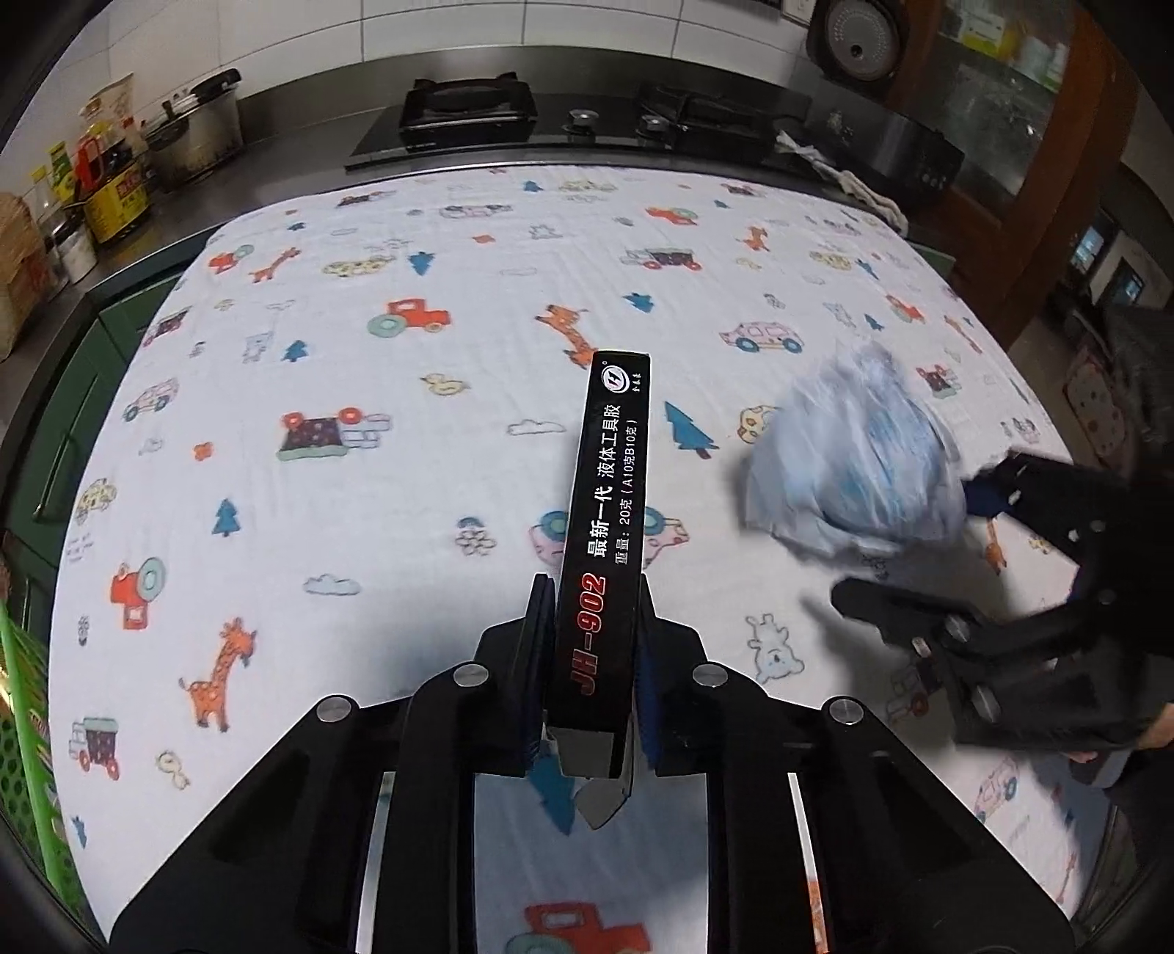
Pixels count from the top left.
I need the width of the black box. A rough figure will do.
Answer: 2 cm
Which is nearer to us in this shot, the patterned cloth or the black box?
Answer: the black box
